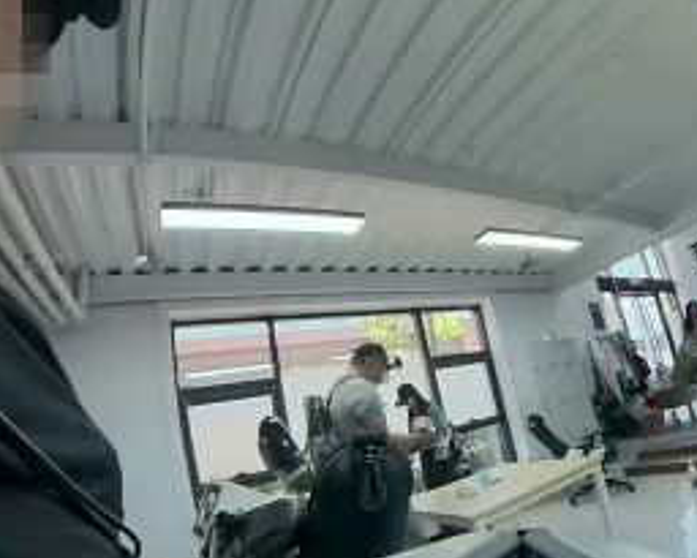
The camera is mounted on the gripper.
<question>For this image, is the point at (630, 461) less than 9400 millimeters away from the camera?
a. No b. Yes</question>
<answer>b</answer>
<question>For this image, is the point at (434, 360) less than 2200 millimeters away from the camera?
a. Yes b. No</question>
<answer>b</answer>
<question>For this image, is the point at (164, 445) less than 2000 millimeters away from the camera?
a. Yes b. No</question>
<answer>b</answer>
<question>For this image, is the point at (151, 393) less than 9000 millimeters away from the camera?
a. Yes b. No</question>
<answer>a</answer>
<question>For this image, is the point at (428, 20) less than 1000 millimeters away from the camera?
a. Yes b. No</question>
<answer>b</answer>
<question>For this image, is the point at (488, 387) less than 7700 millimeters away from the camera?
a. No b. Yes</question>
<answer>b</answer>
